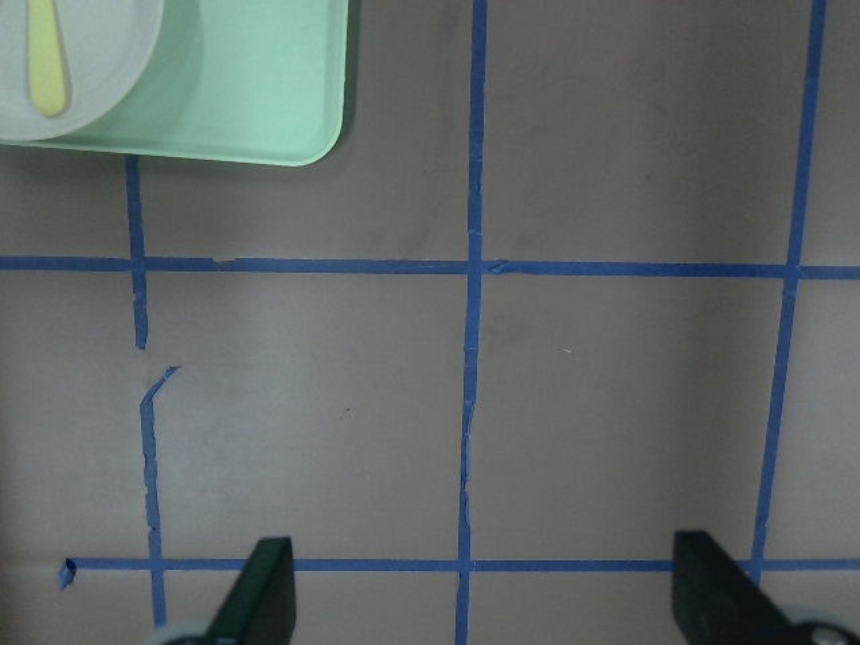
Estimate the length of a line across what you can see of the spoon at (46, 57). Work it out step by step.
Physical size: about 2.3 cm
Edge pixels: (29, 59), (62, 56)
Apparent size = sqrt((62 - 29)^2 + (59 - 56)^2) = 33 px
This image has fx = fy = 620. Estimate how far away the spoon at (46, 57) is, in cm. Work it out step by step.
Depth = focal length * physical size / apparent size = 620 * 2.3 / 33 = 43.2 cm
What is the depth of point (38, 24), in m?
0.415
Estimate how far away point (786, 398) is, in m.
0.477
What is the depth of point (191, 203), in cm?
44.3
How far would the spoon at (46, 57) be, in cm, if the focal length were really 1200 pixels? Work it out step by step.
Depth = focal length * physical size / apparent size = 1200 * 2.3 / 33 = 83.6 cm
